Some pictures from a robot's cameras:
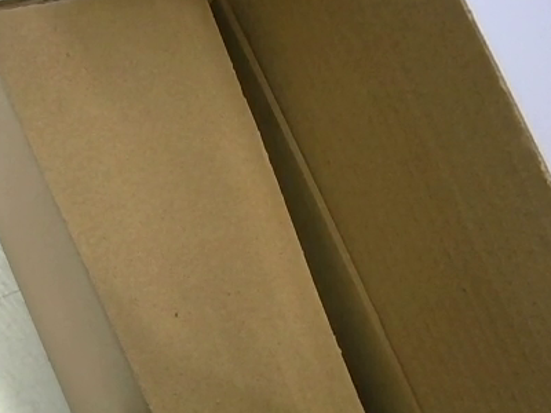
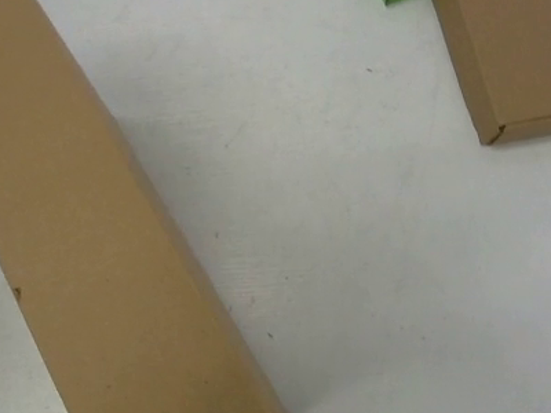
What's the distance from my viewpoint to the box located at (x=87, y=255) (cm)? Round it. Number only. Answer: 19
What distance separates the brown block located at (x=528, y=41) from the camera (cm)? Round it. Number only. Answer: 39
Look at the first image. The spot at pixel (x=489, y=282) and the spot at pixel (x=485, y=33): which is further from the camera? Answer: spot at pixel (x=485, y=33)
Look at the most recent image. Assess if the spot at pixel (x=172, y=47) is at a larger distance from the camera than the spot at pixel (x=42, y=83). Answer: yes
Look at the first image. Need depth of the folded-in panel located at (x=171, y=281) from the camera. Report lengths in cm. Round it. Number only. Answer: 12
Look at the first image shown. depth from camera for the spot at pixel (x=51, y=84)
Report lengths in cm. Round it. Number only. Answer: 11
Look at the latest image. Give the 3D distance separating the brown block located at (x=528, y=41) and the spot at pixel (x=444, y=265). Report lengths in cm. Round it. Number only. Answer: 16
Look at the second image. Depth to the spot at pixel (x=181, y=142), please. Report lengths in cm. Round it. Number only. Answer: 40
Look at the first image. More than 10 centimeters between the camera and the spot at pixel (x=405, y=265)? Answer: yes
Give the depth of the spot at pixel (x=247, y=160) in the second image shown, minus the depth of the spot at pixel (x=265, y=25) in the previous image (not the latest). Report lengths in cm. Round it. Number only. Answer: 26
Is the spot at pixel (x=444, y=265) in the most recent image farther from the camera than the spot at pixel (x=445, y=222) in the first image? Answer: yes
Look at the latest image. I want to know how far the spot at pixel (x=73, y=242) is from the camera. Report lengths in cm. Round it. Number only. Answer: 19
